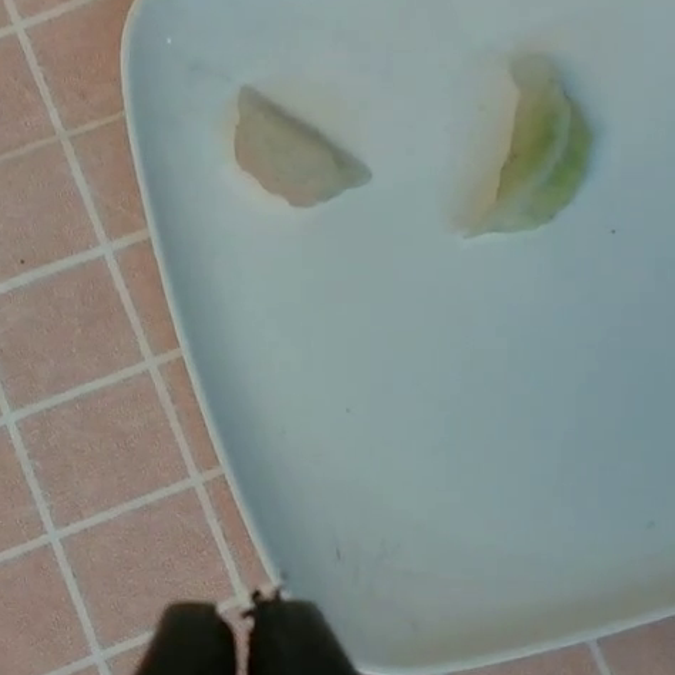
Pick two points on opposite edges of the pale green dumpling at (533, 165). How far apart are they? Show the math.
Real size ≈ 4.9 cm
Edge pixels: (513, 232), (560, 81)
Size in the image = sqrt((560 - 513)^2 + (232 - 81)^2) = 158 px
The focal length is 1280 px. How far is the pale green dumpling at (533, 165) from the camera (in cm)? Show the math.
Distance = focal length * real size / size in the image = 1280 * 4.9 / 158 = 39.7 cm
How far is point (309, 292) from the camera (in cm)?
40.0
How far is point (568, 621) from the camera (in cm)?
39.0
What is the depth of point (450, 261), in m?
0.404
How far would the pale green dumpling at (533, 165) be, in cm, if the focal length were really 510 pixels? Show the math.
Distance = focal length * real size / size in the image = 510 * 4.9 / 158 = 15.8 cm
